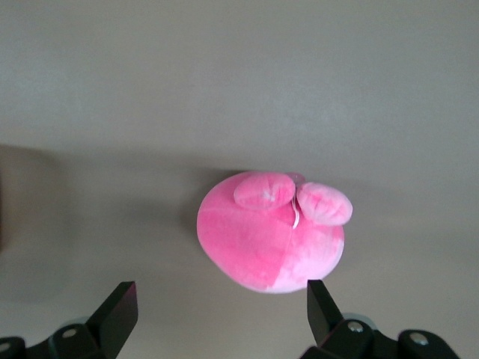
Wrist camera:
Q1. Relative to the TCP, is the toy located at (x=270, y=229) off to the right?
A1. yes

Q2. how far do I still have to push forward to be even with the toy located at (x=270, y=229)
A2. 13.1 cm

